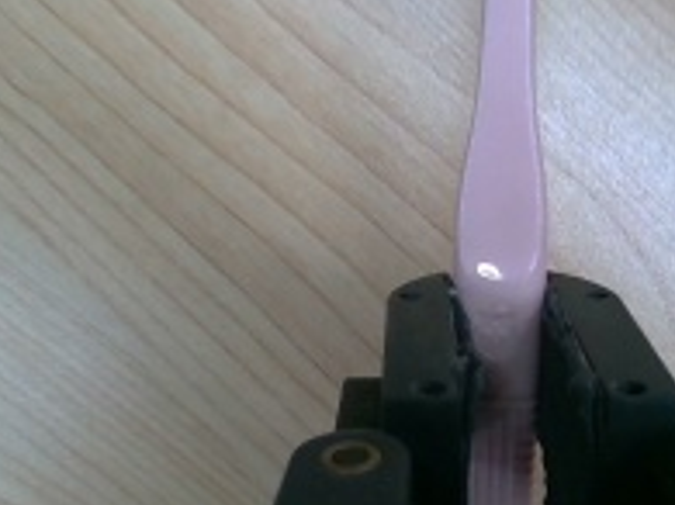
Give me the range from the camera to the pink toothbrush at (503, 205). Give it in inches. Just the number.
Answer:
3.8
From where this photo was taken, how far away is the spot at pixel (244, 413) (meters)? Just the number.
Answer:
0.155
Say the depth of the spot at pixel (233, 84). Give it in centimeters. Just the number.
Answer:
15.7
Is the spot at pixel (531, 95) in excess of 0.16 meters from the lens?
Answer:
no
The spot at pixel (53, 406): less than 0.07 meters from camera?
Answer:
no
